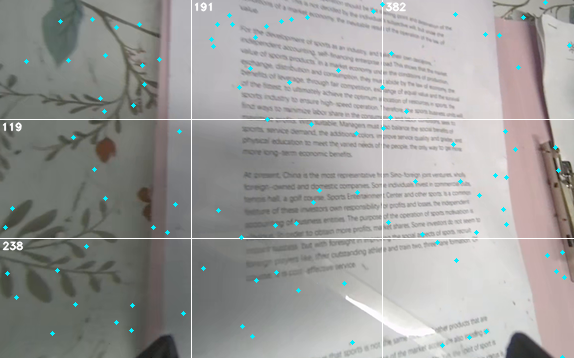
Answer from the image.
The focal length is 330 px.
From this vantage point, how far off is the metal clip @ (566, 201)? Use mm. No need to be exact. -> Estimated at 209 millimetres.
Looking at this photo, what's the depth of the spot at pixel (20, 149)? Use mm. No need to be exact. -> Roughly 160 millimetres from the viewpoint.
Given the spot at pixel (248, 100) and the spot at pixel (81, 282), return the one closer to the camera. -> The spot at pixel (81, 282) is in front.
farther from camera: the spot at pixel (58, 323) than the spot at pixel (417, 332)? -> no
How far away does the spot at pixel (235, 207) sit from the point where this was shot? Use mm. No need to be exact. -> That's 171 millimetres.
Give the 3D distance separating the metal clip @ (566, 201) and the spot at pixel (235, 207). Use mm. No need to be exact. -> 227 millimetres
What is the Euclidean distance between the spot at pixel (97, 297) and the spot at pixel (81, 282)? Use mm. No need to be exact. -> It's about 9 millimetres.
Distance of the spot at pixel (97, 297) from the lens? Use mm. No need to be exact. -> I'd say 154 millimetres.
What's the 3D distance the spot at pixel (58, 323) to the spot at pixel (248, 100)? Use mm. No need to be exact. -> It comes to 120 millimetres.
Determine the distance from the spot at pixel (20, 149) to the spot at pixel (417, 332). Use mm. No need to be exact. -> They're about 203 millimetres apart.
